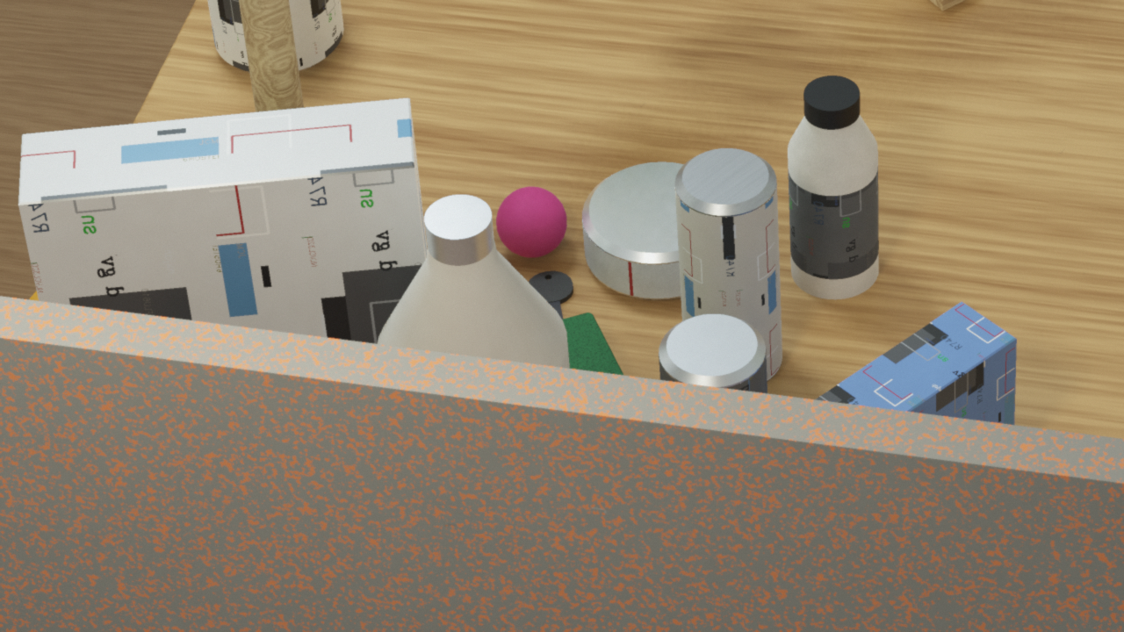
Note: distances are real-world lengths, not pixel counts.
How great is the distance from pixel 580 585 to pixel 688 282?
2.309ft

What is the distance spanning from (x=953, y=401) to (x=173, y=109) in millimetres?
566

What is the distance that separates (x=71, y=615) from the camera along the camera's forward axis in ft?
4.53

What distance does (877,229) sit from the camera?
2076 mm

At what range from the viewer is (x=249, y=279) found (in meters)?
1.77

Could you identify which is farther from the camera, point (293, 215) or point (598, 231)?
point (598, 231)

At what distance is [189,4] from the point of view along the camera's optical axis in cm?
349.5

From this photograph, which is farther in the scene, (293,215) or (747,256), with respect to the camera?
(747,256)

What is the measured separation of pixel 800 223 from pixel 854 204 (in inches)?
1.37

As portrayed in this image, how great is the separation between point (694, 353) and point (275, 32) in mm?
346

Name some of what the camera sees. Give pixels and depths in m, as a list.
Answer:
- can (731, 242): 1.960 m
- ball (531, 222): 2.100 m

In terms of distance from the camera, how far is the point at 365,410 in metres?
1.27

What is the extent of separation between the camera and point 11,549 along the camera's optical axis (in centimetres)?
136.5

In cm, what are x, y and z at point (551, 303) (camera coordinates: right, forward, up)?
(-0.6, 209.5, 0.7)

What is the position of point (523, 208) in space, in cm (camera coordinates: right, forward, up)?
(-2.1, 210.2, 6.0)

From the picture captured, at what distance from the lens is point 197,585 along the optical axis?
135.3 centimetres

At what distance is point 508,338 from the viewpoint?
1701 mm

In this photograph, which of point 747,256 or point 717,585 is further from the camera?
point 747,256
